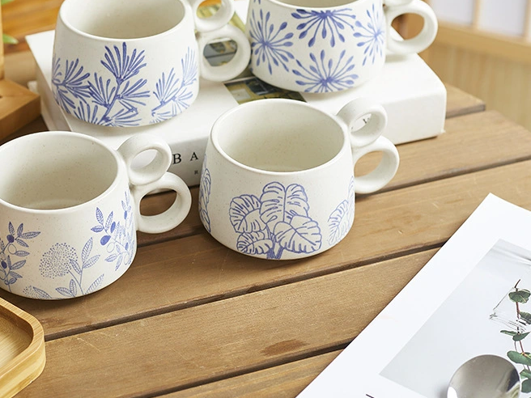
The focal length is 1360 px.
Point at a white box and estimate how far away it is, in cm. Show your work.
Location: (195, 125)
Edge pixels: (43, 109), (444, 103)
Apparent size = √((444 − 43)² + (109 − 103)²) = 401 px
Physical size ≈ 26.4 cm
Distance from the camera = focal length × physical size / apparent size = 1360 × 26.4 / 401 = 89.5 cm
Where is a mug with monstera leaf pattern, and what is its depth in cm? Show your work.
Location: (289, 175)
Edge pixels: (200, 215), (384, 126)
Apparent size = √((384 − 200)² + (215 − 126)²) = 204 px
Physical size ≈ 12.0 cm
Distance from the camera = focal length × physical size / apparent size = 1360 × 12.0 / 204 = 80.0 cm
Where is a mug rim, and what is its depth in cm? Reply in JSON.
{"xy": [62, 209], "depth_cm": 73.5}
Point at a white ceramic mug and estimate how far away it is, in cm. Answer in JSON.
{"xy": [68, 211], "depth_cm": 73.6}
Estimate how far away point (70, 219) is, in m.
0.738
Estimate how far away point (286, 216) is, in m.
0.773
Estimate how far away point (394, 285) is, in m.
0.787
